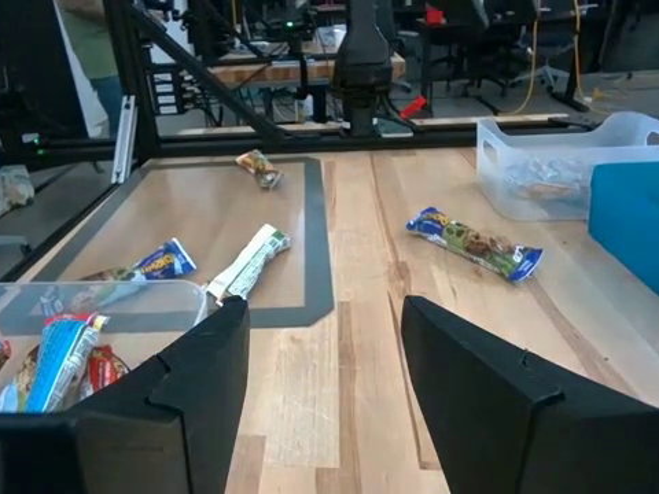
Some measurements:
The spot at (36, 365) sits 9.7 inches from the camera.
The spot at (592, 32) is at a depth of 200.5 inches.
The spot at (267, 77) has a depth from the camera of 64.8 inches.
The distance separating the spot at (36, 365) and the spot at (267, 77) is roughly 61.7 inches.
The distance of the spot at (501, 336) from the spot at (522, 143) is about 14.0 inches.
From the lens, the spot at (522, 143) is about 23.9 inches away.
